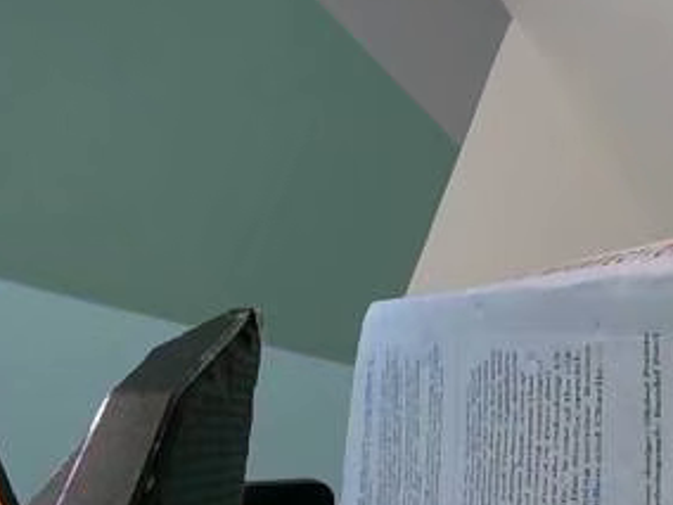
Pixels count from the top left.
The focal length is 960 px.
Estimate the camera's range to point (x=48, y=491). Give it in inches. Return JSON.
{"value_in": 3.1}
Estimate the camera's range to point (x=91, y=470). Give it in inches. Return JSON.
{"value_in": 3.1}
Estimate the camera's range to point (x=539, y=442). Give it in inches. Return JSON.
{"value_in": 5.9}
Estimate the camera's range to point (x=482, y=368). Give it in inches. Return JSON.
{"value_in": 7.2}
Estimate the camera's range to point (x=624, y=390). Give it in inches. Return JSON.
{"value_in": 4.8}
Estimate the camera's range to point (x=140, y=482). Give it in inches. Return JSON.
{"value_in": 3.1}
